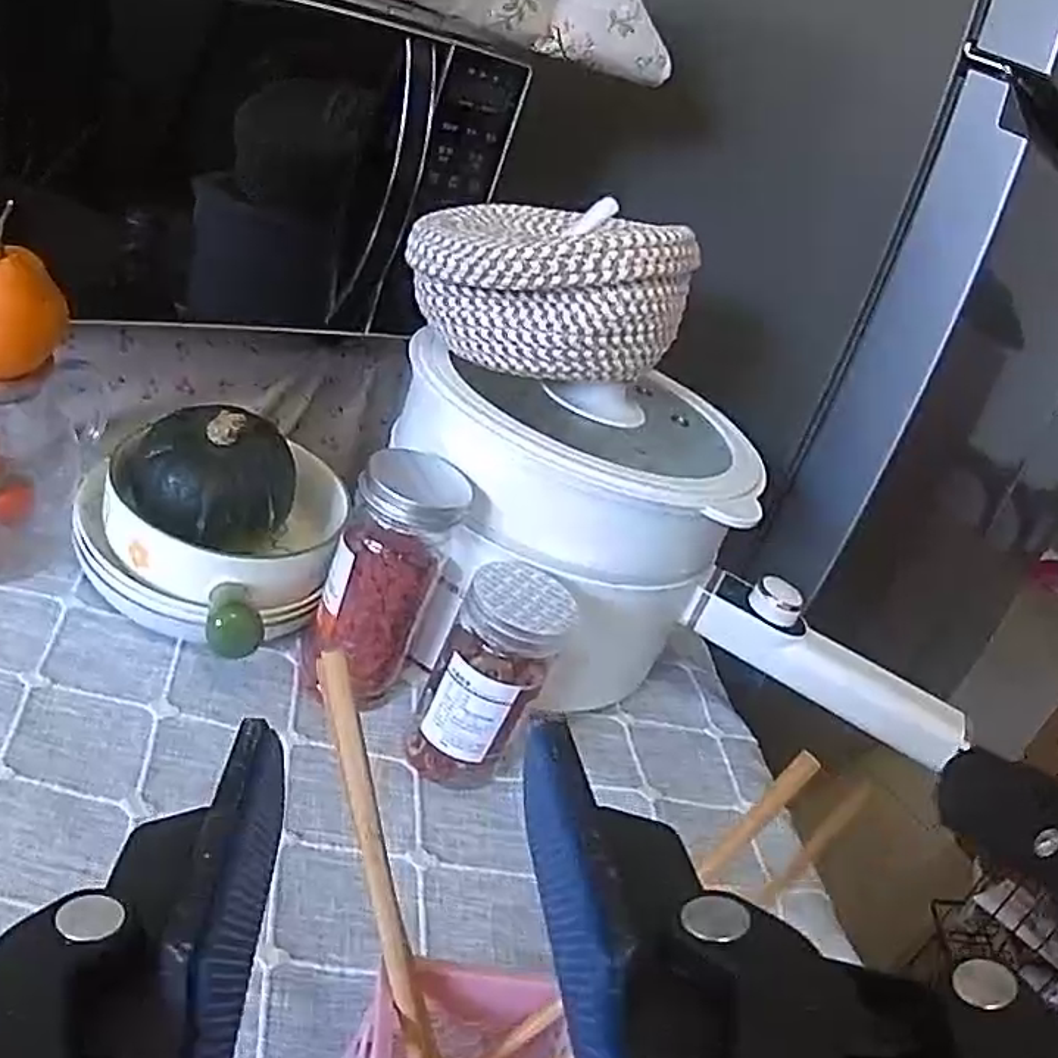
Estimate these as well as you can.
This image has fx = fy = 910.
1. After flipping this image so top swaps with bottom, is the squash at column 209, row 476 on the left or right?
left
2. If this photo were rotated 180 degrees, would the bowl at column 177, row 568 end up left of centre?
no
